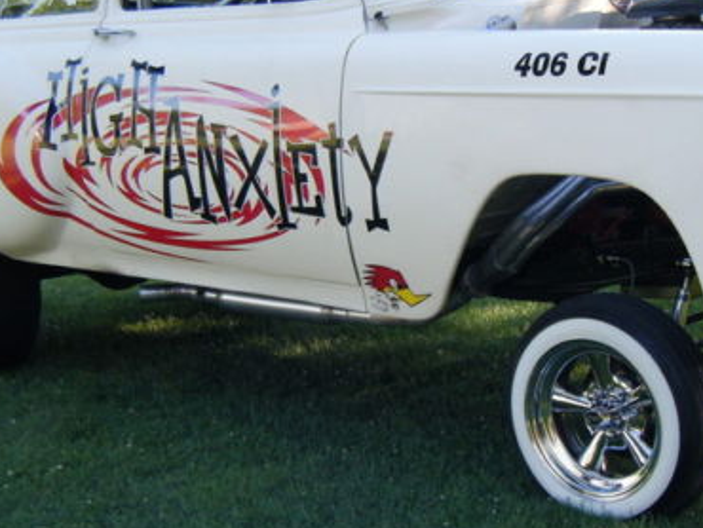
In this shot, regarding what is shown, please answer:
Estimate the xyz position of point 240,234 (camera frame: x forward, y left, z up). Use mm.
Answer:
(5071, 404, 107)

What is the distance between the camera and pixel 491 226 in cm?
454

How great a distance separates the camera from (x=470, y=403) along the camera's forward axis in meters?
5.48

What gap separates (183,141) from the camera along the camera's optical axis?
16.8 ft

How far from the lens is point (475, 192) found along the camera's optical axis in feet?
14.1

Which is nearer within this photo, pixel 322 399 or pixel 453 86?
pixel 453 86

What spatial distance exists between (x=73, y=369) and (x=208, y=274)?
1.40 m

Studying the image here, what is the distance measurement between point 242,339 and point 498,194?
8.78 ft

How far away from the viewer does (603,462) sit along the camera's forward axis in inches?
168

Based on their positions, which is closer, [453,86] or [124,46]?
[453,86]

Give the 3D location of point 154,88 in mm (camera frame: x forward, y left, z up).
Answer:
(5249, 739, 662)

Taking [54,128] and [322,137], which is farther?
[54,128]

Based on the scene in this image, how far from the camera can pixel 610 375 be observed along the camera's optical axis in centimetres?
423

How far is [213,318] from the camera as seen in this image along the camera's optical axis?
7365mm

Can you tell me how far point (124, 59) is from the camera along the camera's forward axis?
5.42m

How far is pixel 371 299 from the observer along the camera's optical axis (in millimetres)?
4757

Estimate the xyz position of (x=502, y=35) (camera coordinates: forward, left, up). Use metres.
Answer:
(4.28, -0.47, 0.71)

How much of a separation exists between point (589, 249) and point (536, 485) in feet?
2.92

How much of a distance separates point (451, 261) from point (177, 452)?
1.37 metres

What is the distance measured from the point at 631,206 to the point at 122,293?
4.41 m

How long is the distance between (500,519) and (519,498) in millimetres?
166
